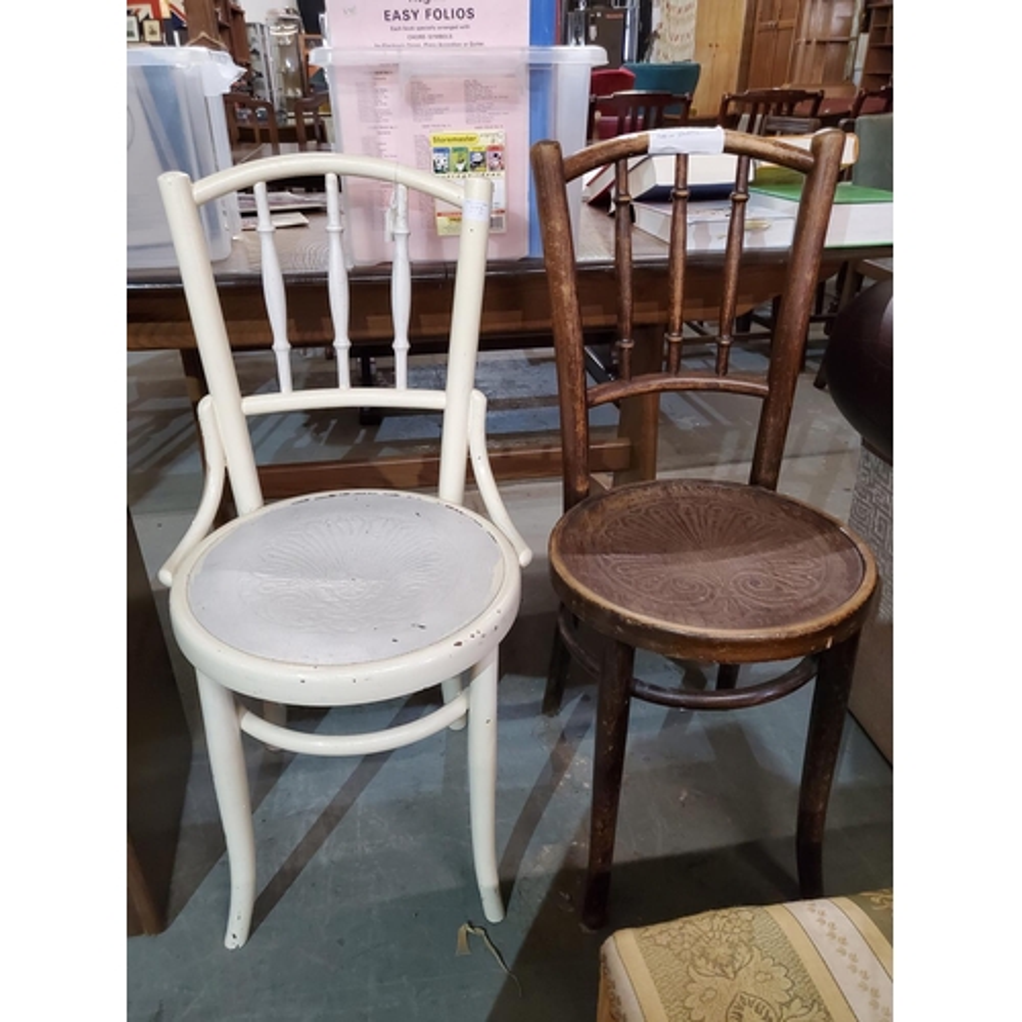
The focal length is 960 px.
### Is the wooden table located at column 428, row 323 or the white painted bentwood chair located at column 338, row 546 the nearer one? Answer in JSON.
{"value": "white painted bentwood chair"}

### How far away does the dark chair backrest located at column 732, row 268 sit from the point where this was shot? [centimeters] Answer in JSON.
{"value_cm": 124.2}

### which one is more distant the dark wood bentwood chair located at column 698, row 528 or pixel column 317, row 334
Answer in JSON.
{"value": "pixel column 317, row 334"}

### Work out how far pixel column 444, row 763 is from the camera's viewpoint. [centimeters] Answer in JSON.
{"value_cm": 146.6}

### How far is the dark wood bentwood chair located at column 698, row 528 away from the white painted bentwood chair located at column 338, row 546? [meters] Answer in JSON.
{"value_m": 0.433}

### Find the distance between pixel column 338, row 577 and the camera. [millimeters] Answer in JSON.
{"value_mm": 1056}

